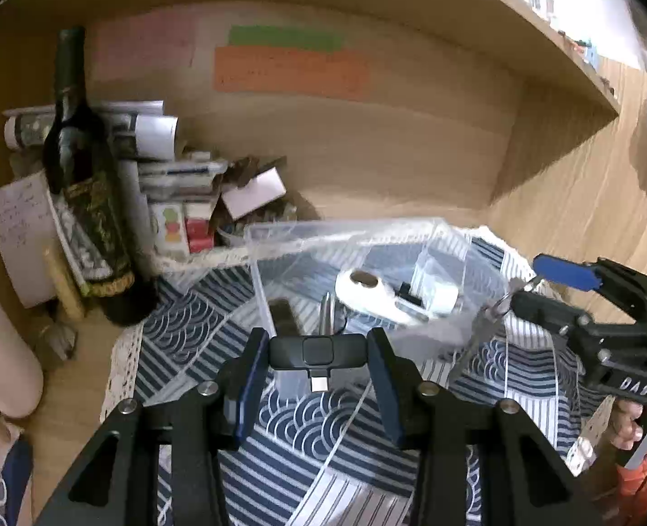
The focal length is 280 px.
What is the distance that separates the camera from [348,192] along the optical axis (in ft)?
1.393

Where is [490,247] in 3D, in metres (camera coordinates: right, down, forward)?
(0.290, -0.028, 0.423)

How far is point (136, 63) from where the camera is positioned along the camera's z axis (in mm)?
218

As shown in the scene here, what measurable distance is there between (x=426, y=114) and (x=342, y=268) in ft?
0.880

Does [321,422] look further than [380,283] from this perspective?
No

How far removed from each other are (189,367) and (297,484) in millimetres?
136

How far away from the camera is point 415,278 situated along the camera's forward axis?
0.363 m

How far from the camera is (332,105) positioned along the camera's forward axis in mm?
332

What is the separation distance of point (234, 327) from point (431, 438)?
0.228 metres

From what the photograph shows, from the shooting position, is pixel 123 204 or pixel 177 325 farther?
pixel 177 325

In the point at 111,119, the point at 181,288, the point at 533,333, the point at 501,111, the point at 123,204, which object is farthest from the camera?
the point at 501,111

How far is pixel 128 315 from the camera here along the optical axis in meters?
0.233

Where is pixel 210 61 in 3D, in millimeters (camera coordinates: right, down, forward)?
(-135, -245, 254)

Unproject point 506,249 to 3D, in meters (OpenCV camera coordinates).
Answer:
(0.342, -0.026, 0.443)

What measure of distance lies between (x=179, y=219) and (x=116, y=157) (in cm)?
9.9

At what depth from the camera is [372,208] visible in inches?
17.87

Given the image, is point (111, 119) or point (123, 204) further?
point (123, 204)

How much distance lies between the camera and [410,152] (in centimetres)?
40.2

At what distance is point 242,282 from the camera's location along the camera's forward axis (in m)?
0.298

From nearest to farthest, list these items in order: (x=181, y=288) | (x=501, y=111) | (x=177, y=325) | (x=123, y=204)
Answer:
(x=123, y=204)
(x=177, y=325)
(x=181, y=288)
(x=501, y=111)

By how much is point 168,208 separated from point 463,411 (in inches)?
11.29

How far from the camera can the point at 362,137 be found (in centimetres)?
37.1

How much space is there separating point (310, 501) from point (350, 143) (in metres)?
0.413
